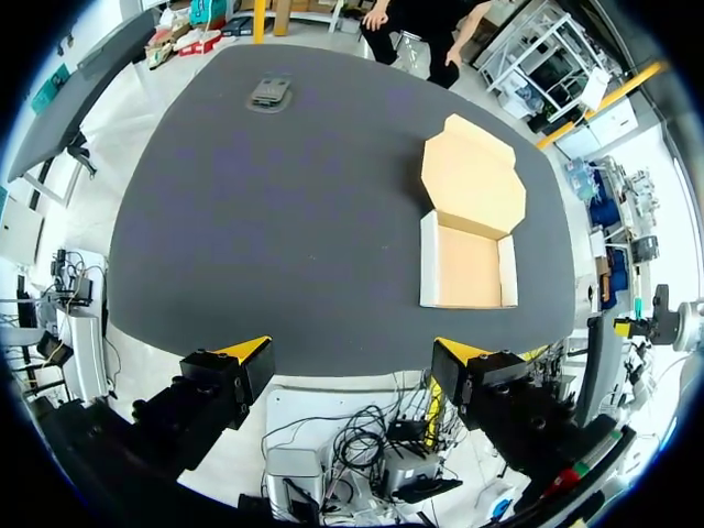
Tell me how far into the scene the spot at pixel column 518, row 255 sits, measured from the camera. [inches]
~16.8 inches.
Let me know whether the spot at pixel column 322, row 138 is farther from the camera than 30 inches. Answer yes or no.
No.
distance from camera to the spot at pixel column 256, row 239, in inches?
~11.5 inches.
